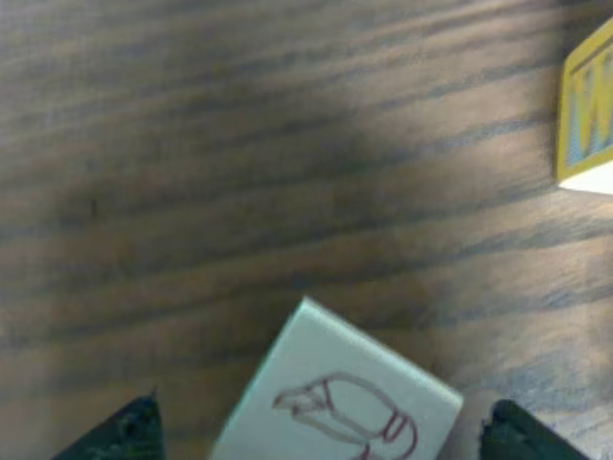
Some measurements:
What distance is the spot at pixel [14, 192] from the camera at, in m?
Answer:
Depth: 0.118 m.
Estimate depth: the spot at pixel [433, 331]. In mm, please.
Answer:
Maybe 116 mm.
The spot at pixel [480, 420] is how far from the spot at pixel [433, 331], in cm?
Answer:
Around 2.1 cm.
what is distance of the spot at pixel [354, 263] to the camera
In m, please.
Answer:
The camera is 0.118 m from the spot at pixel [354, 263].
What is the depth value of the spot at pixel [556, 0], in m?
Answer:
0.127 m, roughly.
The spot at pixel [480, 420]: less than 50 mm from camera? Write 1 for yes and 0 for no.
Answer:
0
